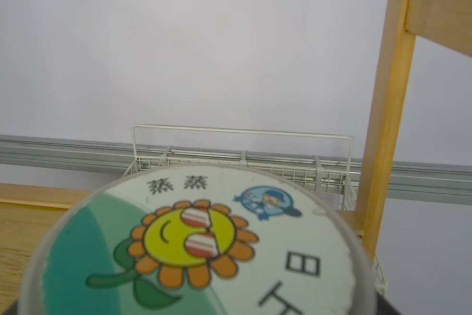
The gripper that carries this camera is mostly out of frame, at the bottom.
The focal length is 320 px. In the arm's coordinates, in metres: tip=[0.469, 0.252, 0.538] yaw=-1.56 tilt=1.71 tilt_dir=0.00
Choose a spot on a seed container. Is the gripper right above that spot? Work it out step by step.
Seed container: at (198, 269)
Where the gripper would land: below the picture
Error right in the picture ≈ 0.003 m
Error up in the picture ≈ -0.018 m, after correcting for the viewing angle (in raw pixels, the point is above the landing spot)
Picture right, in the arm's axes = (cos(yaw), sin(yaw)) = (cos(-1.56), sin(-1.56)) = (0.011, -1.000)
Picture up, in the arm's axes = (-sin(yaw), cos(yaw)) = (1.000, 0.011)
Move = error right × picture right + error up × picture up = 0.003 × (0.011, -1.000) + (-0.018) × (1.000, 0.011) = (-0.018, -0.003) m
New position = tip + move = (0.469, 0.252) + (-0.018, -0.003) = (0.451, 0.249) m
Distance to move = √((-0.018)² + (-0.003)²) = 0.018 m
Lined up (within 0.02 m)? 0.018 < 0.02, so yes
